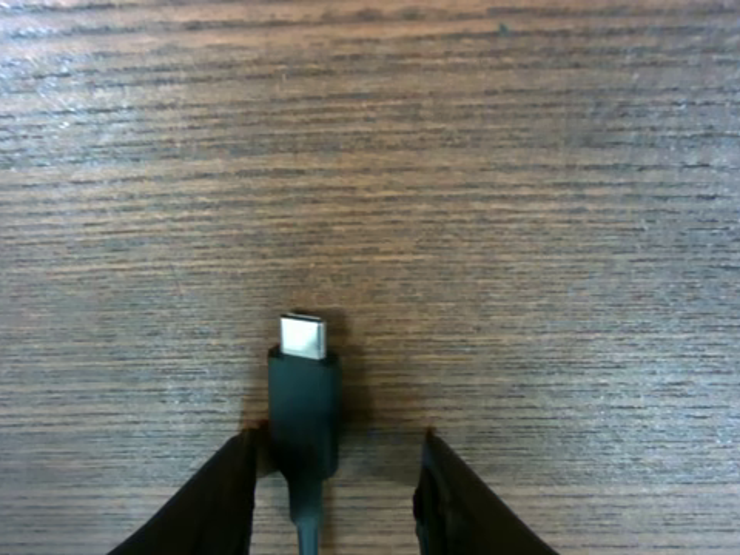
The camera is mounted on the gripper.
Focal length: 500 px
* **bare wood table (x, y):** column 589, row 185
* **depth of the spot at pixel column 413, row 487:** 3.8 inches
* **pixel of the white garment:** no white garment visible
